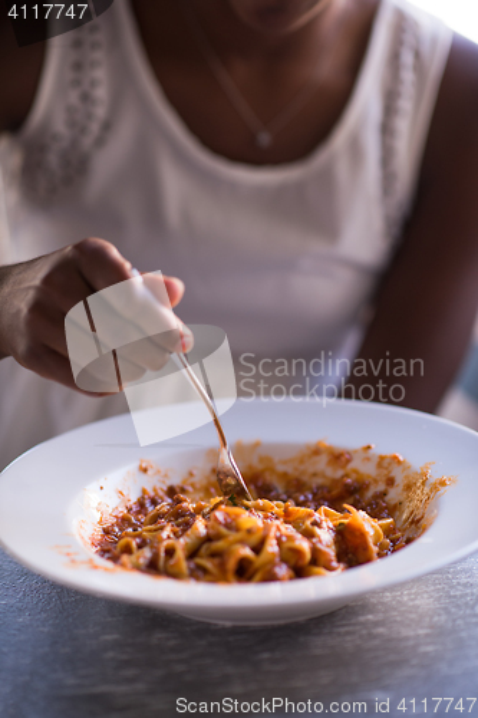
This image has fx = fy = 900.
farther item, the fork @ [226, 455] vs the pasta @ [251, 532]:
The fork.
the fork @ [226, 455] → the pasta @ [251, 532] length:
11 cm.
